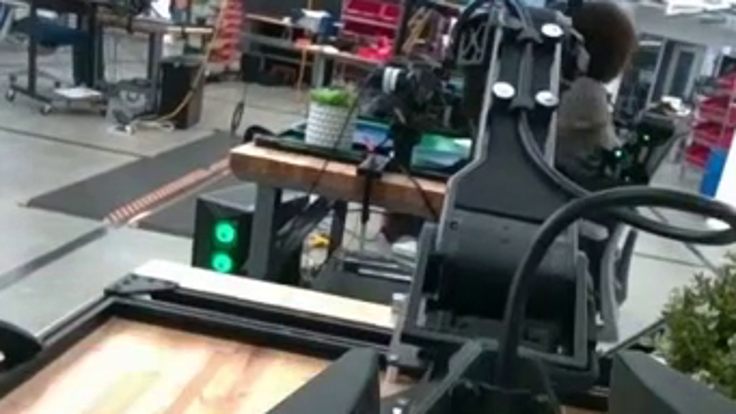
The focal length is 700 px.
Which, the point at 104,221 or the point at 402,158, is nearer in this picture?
the point at 402,158

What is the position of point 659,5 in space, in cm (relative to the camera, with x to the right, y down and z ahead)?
(212.1, -146.5, 497.3)

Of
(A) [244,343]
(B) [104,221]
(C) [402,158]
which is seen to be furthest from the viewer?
(B) [104,221]

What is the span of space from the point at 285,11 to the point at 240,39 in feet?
1.408

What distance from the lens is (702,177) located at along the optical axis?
510.3 cm

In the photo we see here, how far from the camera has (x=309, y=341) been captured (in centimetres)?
76.3

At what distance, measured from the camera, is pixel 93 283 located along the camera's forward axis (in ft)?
9.314

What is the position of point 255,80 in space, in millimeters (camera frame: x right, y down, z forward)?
(-864, -989, 5786)

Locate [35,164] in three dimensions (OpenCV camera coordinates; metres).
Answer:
(-1.862, -0.226, 4.217)

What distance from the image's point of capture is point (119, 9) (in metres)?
5.413

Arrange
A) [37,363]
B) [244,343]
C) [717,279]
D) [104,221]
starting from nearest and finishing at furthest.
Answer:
1. [717,279]
2. [37,363]
3. [244,343]
4. [104,221]

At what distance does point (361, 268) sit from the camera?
275.6 cm

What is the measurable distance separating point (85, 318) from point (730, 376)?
612 millimetres

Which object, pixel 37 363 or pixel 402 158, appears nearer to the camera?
pixel 37 363

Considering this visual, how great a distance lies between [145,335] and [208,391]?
126mm

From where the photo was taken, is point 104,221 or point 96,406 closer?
point 96,406

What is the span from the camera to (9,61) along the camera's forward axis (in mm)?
5915

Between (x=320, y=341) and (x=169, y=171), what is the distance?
3908 millimetres

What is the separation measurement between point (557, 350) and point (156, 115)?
5.581 m

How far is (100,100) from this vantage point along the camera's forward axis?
17.819 feet

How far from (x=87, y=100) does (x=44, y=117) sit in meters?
0.314

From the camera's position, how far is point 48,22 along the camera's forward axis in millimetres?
5588

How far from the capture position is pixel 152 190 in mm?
4063
